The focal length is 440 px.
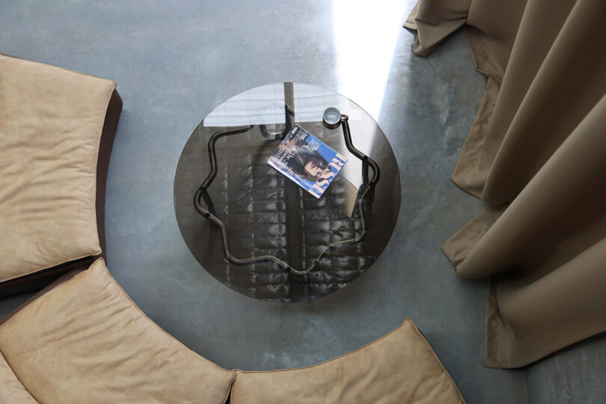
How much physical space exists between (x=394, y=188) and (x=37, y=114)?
1728mm

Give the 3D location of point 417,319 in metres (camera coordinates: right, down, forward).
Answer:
(0.56, 0.58, 2.16)

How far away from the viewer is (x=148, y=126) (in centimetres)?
250

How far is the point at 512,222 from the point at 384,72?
1315 mm

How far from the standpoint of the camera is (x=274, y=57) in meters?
2.61

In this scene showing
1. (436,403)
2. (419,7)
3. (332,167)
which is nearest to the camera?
(436,403)

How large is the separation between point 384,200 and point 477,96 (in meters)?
0.97

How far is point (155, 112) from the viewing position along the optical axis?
99.0 inches

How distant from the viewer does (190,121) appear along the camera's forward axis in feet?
8.18

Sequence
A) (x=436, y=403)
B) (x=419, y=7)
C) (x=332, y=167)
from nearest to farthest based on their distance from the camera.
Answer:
(x=436, y=403), (x=332, y=167), (x=419, y=7)

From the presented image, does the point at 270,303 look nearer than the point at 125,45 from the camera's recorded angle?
Yes

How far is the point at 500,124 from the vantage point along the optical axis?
2104 millimetres

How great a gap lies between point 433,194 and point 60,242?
1.83 m

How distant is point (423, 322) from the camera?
216 cm

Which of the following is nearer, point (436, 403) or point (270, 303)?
point (436, 403)

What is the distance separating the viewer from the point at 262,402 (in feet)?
5.61

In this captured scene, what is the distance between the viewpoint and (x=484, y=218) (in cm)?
226

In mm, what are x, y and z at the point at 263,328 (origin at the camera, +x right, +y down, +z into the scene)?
(-194, 625, 2174)

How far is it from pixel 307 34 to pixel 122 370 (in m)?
2.04

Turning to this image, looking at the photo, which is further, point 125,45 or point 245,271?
point 125,45

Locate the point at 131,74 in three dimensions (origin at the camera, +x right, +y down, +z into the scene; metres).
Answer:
(-1.01, -0.75, 2.58)

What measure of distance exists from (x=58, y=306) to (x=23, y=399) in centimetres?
36

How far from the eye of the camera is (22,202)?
6.54ft
